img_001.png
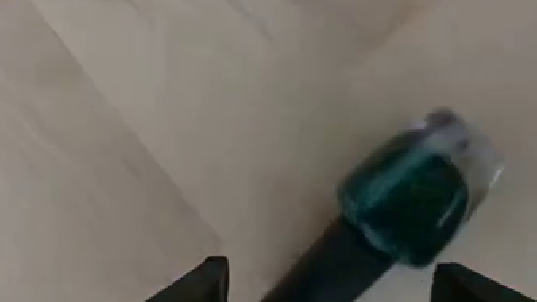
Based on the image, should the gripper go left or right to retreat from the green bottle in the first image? left
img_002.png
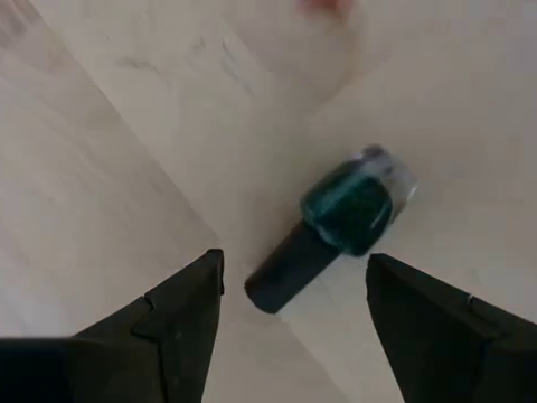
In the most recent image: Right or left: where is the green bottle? right
